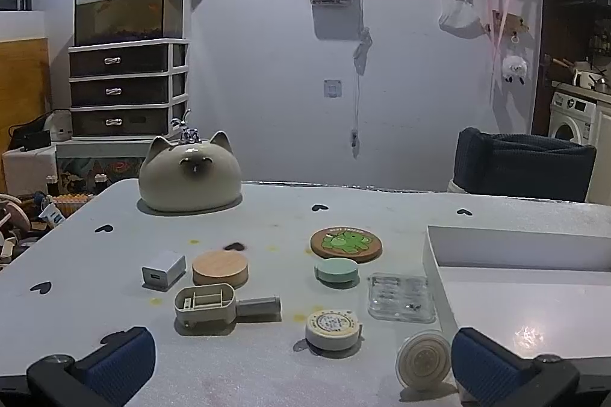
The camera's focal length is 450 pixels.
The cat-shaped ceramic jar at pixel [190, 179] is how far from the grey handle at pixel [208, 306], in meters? 0.305m
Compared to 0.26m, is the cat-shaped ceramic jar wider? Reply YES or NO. NO
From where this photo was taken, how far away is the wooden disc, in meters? 0.523m
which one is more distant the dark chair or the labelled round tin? the dark chair
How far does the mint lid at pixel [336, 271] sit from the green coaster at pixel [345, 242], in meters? 0.095m
